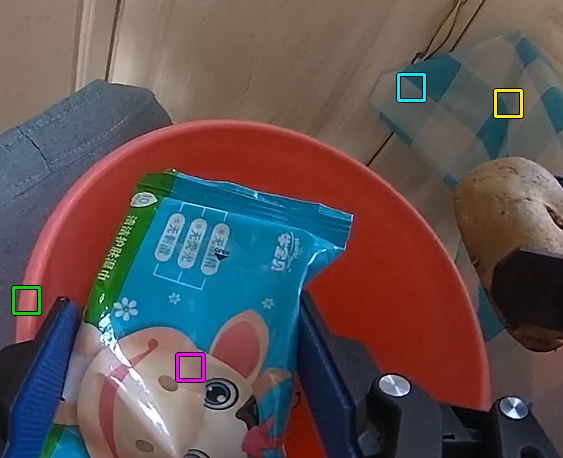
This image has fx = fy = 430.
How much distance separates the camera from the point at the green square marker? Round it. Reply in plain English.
That's 5 in.
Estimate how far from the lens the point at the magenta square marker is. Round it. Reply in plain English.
It's roughly 4 in from the lens.
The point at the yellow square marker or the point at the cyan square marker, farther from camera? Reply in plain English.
the point at the cyan square marker
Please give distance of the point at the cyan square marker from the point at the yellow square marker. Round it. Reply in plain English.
I'd say 5 in.
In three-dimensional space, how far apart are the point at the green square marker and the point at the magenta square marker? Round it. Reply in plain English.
It comes to 2 in.
